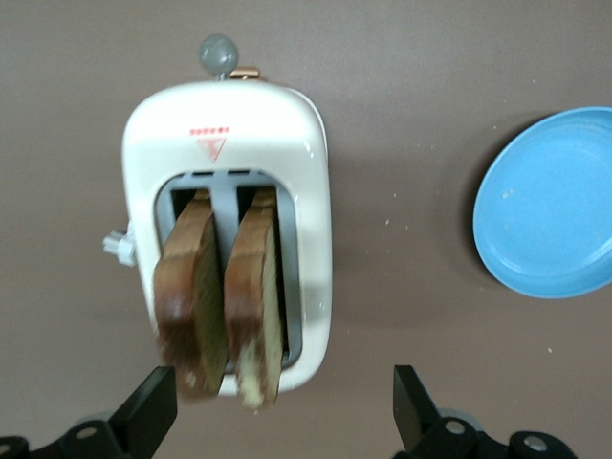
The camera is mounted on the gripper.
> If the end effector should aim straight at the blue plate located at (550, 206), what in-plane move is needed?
Right: 0.262 meters and up: 0.071 meters.
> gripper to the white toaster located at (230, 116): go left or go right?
Left.
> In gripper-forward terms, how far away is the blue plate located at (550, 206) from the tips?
Roughly 0.228 meters.
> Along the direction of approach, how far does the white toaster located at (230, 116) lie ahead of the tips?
Roughly 0.056 meters.
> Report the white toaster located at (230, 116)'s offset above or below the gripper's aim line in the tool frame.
Up: 0.124 meters.
